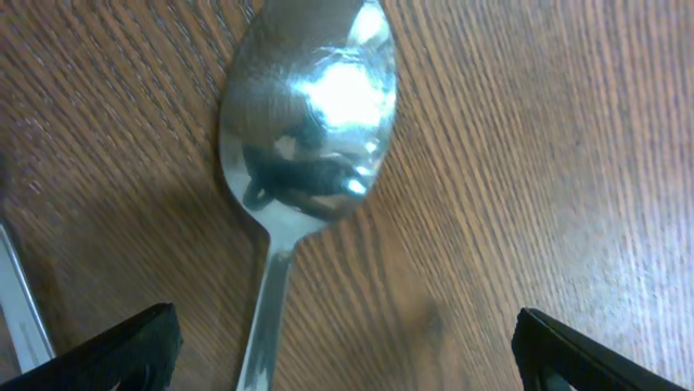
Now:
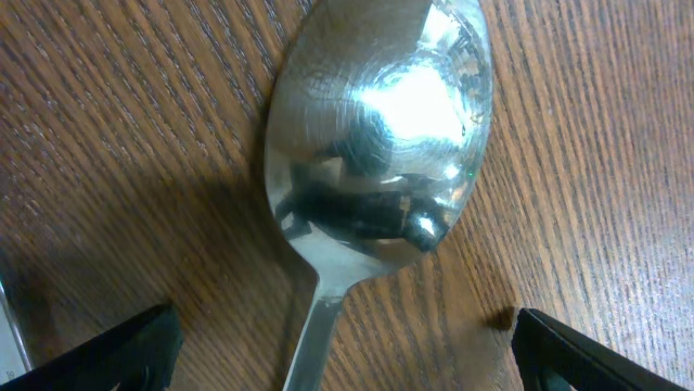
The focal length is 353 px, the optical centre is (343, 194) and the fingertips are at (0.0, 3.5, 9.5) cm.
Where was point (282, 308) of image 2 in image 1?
[248, 268]
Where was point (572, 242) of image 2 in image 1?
[482, 207]
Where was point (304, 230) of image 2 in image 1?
[257, 199]
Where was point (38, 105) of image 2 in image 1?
[36, 103]
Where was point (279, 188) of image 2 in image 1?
[235, 166]
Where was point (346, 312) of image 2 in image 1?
[300, 268]
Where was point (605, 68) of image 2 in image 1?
[493, 63]
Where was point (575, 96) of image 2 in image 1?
[472, 85]
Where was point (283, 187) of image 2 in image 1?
[238, 163]
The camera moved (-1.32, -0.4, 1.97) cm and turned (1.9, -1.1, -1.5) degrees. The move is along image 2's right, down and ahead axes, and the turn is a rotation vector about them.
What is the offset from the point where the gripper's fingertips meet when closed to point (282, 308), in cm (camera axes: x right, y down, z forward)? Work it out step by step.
Same point in image 1: (248, 268)
Lens distortion: small
Corrected for the turn = (248, 268) rotated by (-1.9, 1.1, 1.5) degrees = (252, 277)
Parallax in y = 277 - 308 = -31 px
Pixels from centre = 277 - 194 = 83 px
Depth = (focal length * move down - pixels from centre * move ahead) / parallax = (353 * (-0.4) - 83 * 1.97) / (-31) = (-141.2 - 163.51) / (-31) = -304.71 / (-31) = 9.8 cm
Right of the camera = (x - centre x) * depth / focal length = (282 - 343) * 9.8 / 353 = -1.7 cm
Down from the camera = (y - centre y) * depth / focal length = (308 - 194) * 9.8 / 353 = 3.2 cm
Offset = (right, down, depth) - fingertips = (-1.7, 3.2, 9.8) - (0.0, 3.5, 9.5) = (-1.7, -0.3, 0.3) cm
If I closed now, would that point be between the fingertips? yes
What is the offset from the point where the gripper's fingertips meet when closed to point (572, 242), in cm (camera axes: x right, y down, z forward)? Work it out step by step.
Same point in image 1: (482, 207)
Lens distortion: small
Corrected for the turn = (482, 207) rotated by (-1.9, 1.1, 1.5) degrees = (490, 223)
Parallax in x = 490 - 572 = -82 px
Pixels from centre = 490 - 343 = 147 px
Depth = (focal length * move right - pixels from centre * move ahead) / parallax = (353 * (-1.32) - 147 * 1.97) / (-82) = (-465.96 - 289.59) / (-82) = -755.55 / (-82) = 9.2 cm
Right of the camera = (x - centre x) * depth / focal length = (572 - 343) * 9.2 / 353 = 6.0 cm
Down from the camera = (y - centre y) * depth / focal length = (242 - 194) * 9.2 / 353 = 1.3 cm
Offset = (right, down, depth) - fingertips = (6.0, 1.3, 9.2) - (0.0, 3.5, 9.5) = (6.0, -2.2, -0.3) cm
If I closed now, would that point be between the fingertips? no
